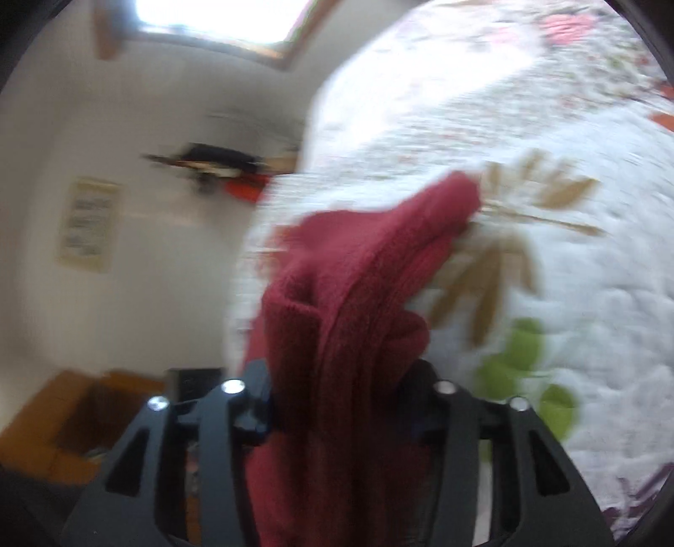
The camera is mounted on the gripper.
Looking through the camera, the spot at (145,127) is about 1.68 meters away.
The camera sees the dark rack at (211,160) at a depth of 1.85 meters.
distance from the spot at (145,127) to the dark rack at (211,160) is roughly 0.97 meters
Of the spot at (145,150) and the spot at (270,237), the shallower in depth is the spot at (270,237).
The distance from the camera to the spot at (212,322) is 2.36 meters.
